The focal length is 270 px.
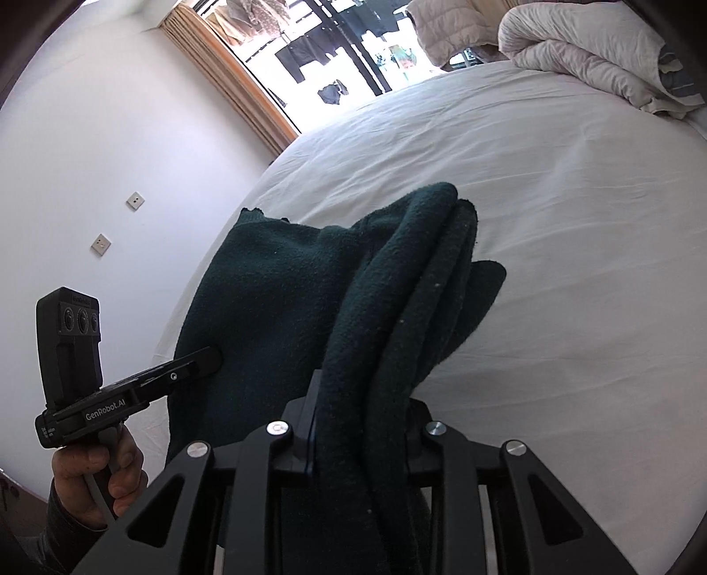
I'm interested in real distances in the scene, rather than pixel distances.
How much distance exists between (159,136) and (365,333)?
2.10 m

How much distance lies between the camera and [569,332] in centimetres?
16.5

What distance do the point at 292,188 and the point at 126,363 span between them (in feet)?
3.87

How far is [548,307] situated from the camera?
7.34 inches

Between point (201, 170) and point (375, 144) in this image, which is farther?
point (201, 170)

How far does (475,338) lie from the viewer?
0.688ft

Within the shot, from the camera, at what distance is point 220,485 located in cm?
6.1

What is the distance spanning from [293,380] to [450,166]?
1.286ft

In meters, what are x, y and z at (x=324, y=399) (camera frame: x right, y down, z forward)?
(-0.009, 0.027, 0.080)

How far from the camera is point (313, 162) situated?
29.73 inches

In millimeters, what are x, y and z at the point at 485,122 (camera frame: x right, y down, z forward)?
(270, -382, 418)

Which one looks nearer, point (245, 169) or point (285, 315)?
point (285, 315)

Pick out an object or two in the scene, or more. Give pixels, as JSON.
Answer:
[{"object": "white wall", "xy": [89, 155]}]

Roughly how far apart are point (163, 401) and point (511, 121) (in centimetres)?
87.7

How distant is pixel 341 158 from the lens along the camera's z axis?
0.65 m

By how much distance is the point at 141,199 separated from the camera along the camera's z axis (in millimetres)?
1143

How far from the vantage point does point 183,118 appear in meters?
1.38

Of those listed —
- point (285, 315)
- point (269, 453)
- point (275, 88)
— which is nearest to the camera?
point (269, 453)
